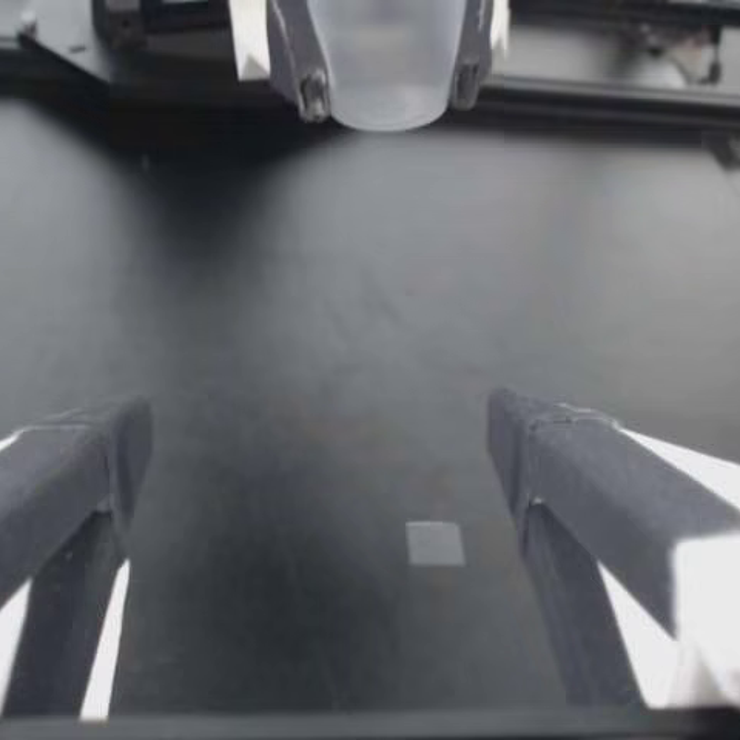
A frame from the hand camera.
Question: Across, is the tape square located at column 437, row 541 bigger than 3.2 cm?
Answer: nope

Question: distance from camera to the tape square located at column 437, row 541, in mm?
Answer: Roughly 332 mm.

